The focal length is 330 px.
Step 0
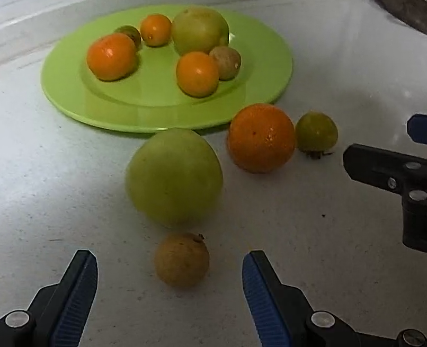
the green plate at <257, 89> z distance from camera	24.2 cm.
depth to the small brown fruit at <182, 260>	14.2 cm.
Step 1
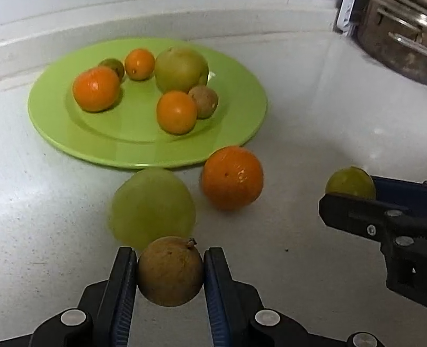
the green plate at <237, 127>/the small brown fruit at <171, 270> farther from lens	The green plate.
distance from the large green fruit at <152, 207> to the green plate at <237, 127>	12.7 cm.
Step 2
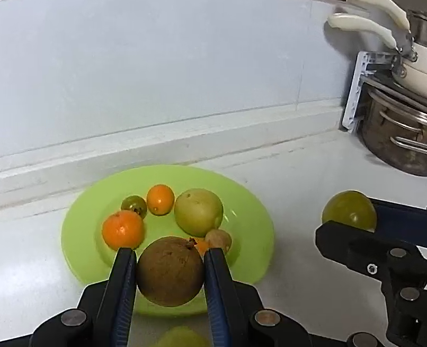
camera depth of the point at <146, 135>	42.6 cm.
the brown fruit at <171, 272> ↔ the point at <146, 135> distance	33.8 cm.
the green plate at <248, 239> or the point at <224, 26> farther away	The point at <224, 26>.
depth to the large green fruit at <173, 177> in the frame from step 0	14.9 cm.
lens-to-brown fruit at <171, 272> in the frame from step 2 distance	10.9 cm.
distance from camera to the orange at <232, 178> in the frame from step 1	20.4 cm.
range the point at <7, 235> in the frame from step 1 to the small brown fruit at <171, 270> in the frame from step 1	14.2 cm.
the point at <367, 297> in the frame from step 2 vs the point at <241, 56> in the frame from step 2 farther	The point at <241, 56> in the frame from step 2.
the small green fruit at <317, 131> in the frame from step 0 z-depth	20.6 cm.
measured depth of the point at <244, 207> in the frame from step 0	19.1 cm.
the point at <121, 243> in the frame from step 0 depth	17.0 cm.
